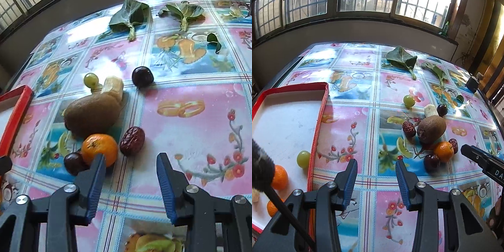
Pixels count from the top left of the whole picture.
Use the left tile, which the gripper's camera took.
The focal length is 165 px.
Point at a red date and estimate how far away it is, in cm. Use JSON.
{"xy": [132, 141], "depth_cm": 15.4}
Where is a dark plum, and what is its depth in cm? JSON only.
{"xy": [74, 162], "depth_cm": 15.6}
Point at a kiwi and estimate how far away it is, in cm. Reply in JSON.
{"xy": [91, 112], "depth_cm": 16.5}
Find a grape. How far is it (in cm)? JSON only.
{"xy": [90, 79], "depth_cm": 23.4}
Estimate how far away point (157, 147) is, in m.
0.161
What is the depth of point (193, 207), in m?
0.065
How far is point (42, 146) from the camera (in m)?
0.218
